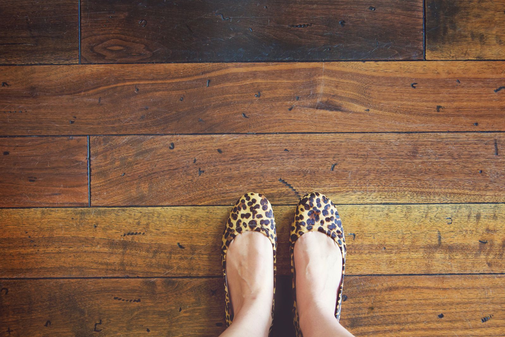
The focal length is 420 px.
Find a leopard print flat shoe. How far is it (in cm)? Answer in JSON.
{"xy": [321, 222], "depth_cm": 66.5}
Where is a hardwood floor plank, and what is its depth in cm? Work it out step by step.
Location: (251, 26)
Edges: (81, 31), (420, 24)
Size in the image = √((420 - 81)² + (31 - 24)²) = 339 px
True size ≈ 55.0 cm
Distance from the camera = focal length · true size / size in the image = 420 · 55.0 / 339 = 68.1 cm
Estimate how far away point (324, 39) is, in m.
0.674
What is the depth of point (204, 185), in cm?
67.9
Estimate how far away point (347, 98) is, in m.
0.676
